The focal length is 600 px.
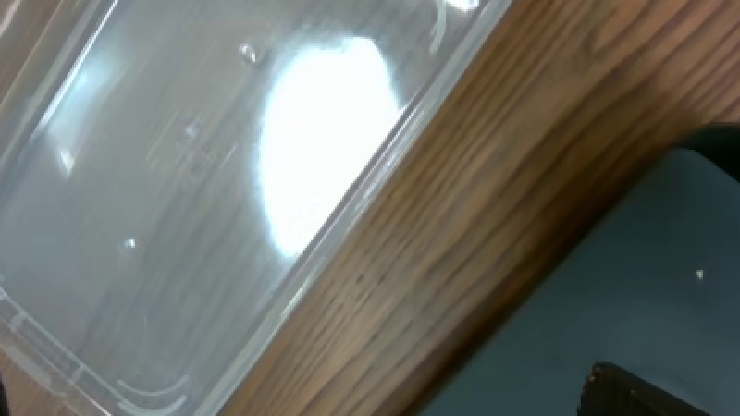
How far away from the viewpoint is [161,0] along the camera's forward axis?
29.4 cm

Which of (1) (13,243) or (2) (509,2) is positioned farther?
(1) (13,243)

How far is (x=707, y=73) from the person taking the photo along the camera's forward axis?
0.914 feet

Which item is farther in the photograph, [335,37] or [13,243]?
[13,243]

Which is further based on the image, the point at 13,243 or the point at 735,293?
the point at 13,243

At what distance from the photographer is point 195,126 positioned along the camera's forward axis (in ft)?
0.984

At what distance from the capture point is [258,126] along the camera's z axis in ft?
0.974

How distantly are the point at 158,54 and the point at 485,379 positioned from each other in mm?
231

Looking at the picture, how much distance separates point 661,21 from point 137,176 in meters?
0.261

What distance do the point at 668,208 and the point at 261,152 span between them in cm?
18.8

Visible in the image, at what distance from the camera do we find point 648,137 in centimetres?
28.5

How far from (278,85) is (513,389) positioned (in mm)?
185

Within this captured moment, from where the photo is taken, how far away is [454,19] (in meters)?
0.283

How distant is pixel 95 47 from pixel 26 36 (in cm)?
4.3

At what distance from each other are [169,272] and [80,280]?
0.178ft

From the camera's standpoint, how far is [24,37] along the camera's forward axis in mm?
304

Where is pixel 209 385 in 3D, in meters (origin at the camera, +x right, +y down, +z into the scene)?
(-0.086, 0.095, 0.317)

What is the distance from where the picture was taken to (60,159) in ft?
1.016

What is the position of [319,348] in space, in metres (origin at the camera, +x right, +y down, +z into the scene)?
(-0.027, 0.072, 0.311)

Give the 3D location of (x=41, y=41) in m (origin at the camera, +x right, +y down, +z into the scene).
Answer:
(-0.180, -0.091, 0.303)

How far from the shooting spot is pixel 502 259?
29.8 centimetres
